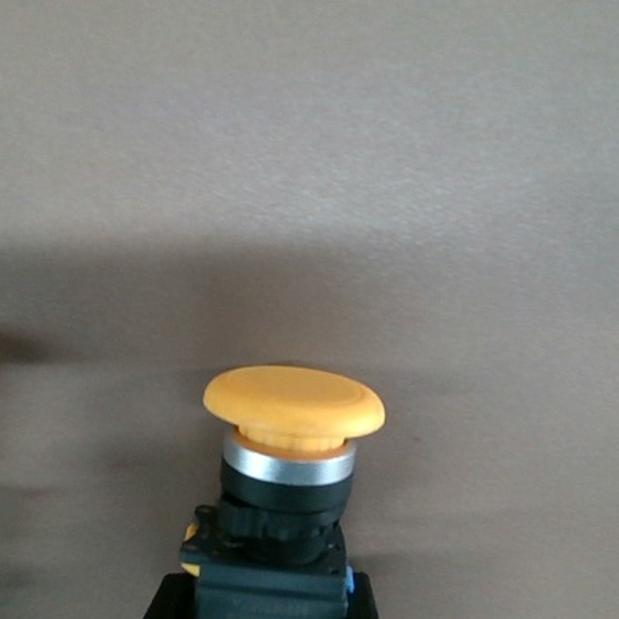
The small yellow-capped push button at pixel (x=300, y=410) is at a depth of 12.9 centimetres.
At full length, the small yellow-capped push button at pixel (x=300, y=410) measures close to 4.0 centimetres.
